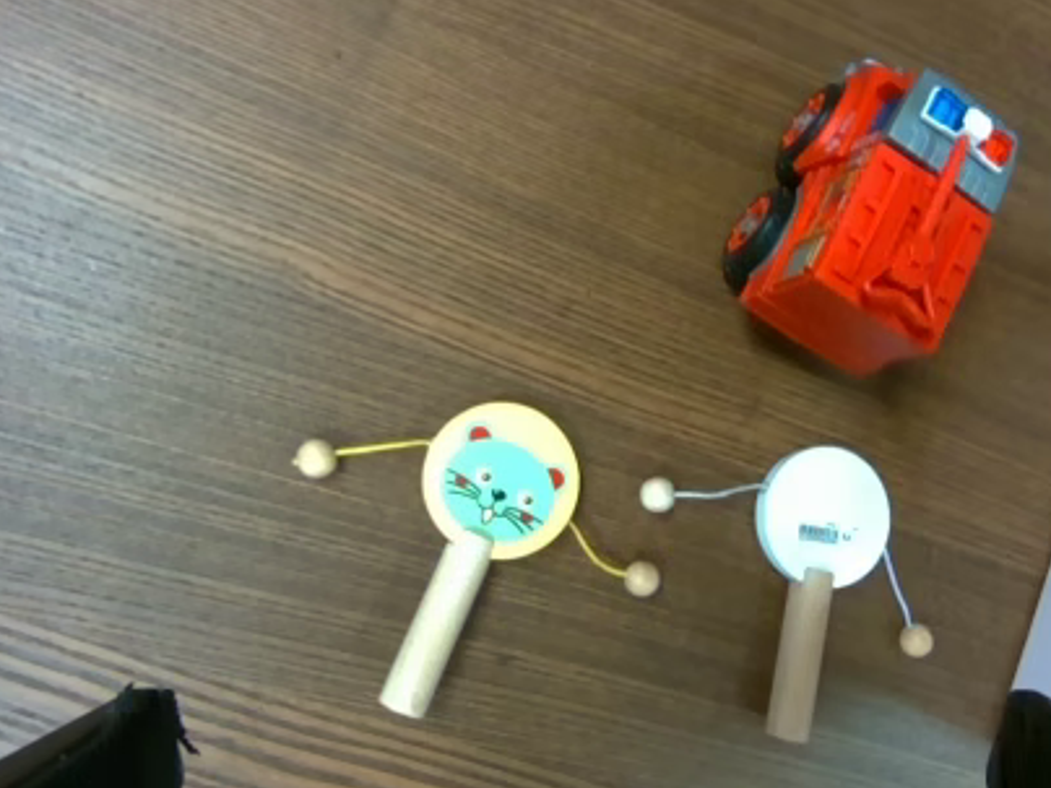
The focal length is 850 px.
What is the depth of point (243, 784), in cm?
25.7
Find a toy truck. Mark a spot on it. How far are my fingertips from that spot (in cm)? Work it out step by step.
Where the fingertips would meet: pixel (584, 732), depth ~ 9.5 cm
Toy truck: pixel (854, 245), depth ~ 23.5 cm
Ahead = object depth - fingertip depth = 23.5 - 9.5 = 14.0 cm
Right of the fingertips ~ 7.4 cm
Down from the fingertips ~ -8.6 cm
Straight-line distance = sqrt(ahead**2 + right**2 + down**2) = sqrt(14.0**2 + 7.4**2 + (-8.6)**2) = 18.0 cm
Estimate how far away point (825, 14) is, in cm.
31.1
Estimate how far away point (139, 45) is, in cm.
25.5
